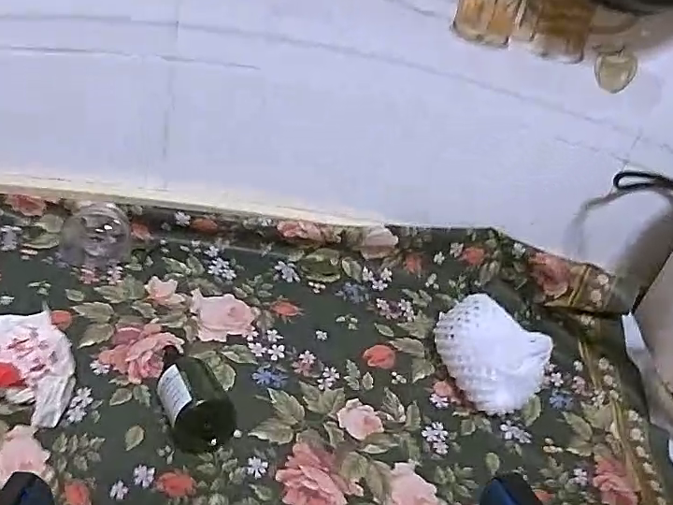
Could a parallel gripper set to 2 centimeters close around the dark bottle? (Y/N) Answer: N
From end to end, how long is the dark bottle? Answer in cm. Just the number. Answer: 7.4
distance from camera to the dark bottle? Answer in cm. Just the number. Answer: 35.4
